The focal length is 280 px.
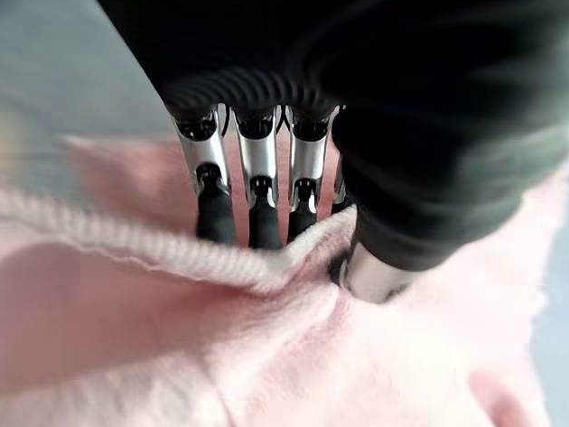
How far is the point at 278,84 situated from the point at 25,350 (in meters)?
0.19

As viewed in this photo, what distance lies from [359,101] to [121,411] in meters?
0.16

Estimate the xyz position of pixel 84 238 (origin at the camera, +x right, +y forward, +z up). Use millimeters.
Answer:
(-119, 170, -15)

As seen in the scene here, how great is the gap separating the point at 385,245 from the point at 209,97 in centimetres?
6.9

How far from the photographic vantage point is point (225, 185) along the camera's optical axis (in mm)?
158

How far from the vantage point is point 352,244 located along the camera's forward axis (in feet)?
0.33

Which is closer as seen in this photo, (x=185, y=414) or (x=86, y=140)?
(x=185, y=414)

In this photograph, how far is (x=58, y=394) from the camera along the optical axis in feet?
0.43

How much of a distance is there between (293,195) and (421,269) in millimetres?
87

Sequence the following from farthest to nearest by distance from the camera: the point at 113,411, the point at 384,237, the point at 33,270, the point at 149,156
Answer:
1. the point at 149,156
2. the point at 33,270
3. the point at 113,411
4. the point at 384,237

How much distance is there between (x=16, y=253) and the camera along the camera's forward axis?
17.5 cm

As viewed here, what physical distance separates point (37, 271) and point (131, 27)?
0.582 feet

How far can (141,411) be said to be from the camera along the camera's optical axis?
0.13m

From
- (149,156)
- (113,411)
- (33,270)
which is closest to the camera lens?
(113,411)

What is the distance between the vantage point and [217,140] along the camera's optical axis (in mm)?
137

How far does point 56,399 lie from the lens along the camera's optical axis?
5.10 inches

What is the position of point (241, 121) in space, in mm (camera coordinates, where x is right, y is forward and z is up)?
(-19, 128, 41)

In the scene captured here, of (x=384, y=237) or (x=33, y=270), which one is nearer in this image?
(x=384, y=237)

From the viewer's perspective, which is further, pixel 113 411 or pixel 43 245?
pixel 43 245

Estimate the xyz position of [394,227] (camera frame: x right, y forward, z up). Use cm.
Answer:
(2.8, 7.0, -0.4)

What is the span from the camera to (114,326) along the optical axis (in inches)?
6.23

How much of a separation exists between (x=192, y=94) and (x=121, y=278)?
13.5 centimetres

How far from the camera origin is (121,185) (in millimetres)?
234
